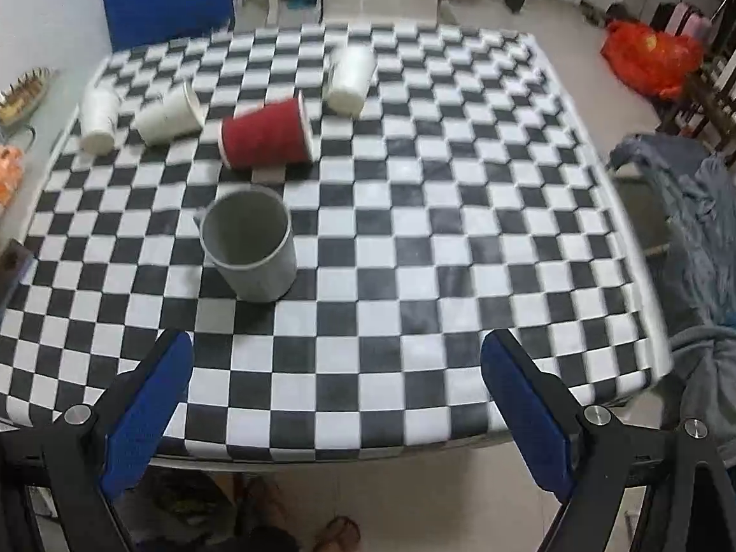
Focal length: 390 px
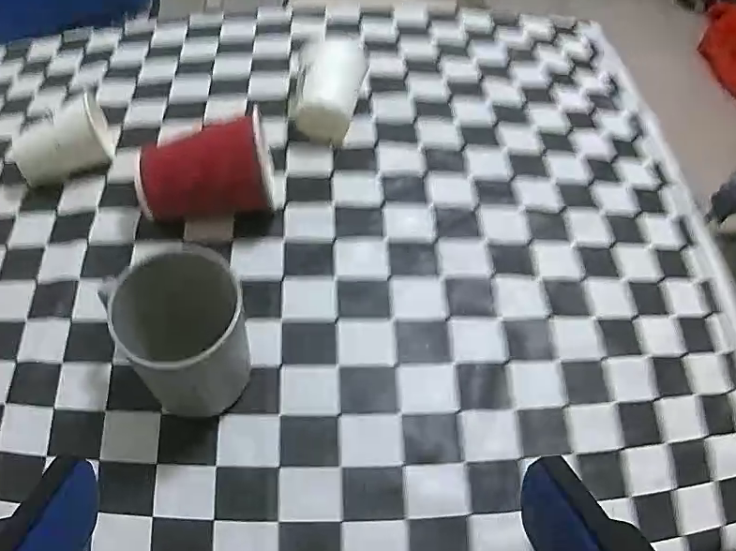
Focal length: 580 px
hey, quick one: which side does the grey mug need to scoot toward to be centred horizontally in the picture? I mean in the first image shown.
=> right
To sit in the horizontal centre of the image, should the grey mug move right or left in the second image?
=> right
